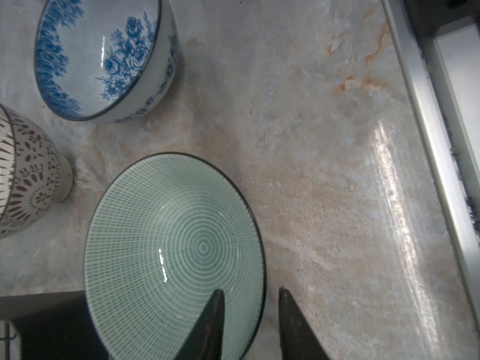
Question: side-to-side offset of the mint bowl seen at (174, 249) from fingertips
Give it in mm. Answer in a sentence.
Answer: For the fingers to line up with the mint bowl seen at (174, 249), the hand should shift 60 mm to the left.

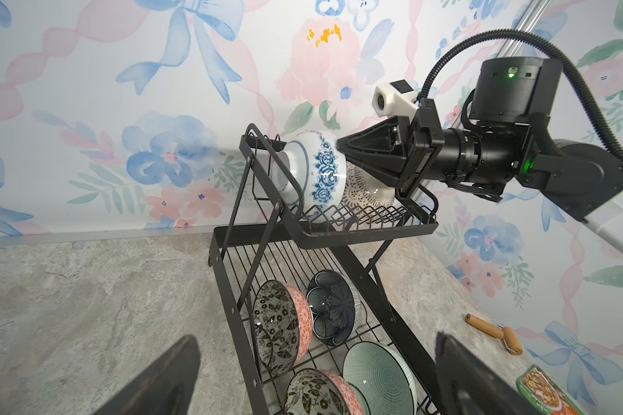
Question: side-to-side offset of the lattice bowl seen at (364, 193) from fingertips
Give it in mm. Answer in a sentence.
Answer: For the fingers to line up with the lattice bowl seen at (364, 193), the hand should shift 70 mm to the right.

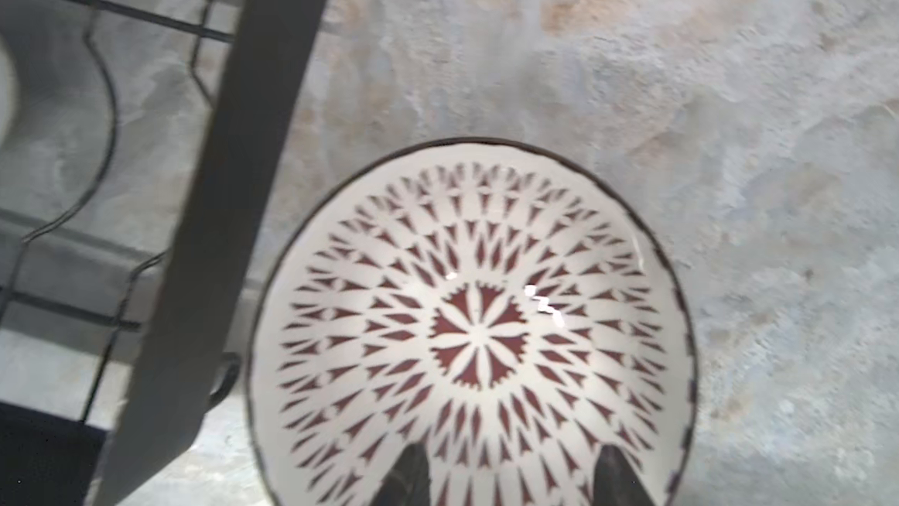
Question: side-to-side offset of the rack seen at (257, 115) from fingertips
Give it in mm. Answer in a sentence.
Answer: For the fingers to line up with the rack seen at (257, 115), the hand should shift 79 mm to the left.

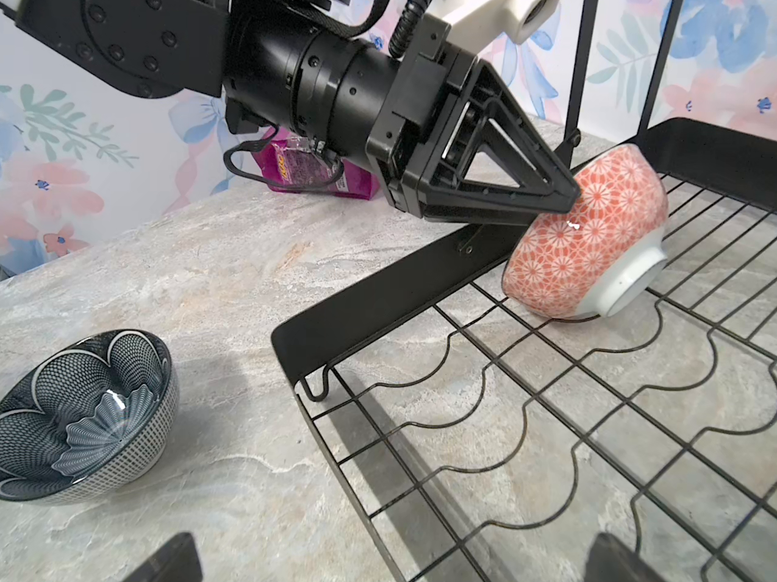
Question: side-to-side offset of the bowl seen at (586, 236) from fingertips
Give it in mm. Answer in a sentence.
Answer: For the fingers to line up with the bowl, the hand should shift 108 mm to the right.

